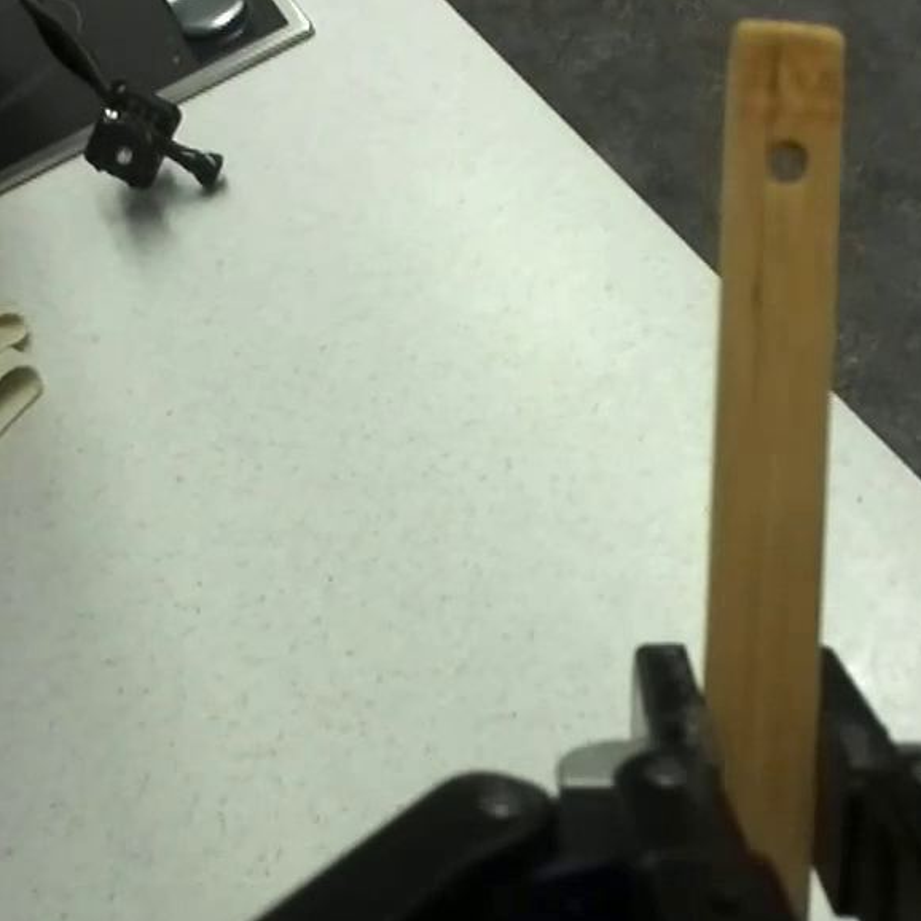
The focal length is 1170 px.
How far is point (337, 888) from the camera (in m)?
0.107
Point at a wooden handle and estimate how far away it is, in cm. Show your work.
Position in the image: (781, 144)
Opposite edges: (714, 468), (824, 472)
Size in the image = √((824 − 714)² + (472 − 468)²) = 110 px
Real size ≈ 1.3 cm
Distance from the camera = focal length × real size / size in the image = 1170 × 1.3 / 110 = 13.8 cm
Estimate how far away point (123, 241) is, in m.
0.580
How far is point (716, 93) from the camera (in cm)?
195.1
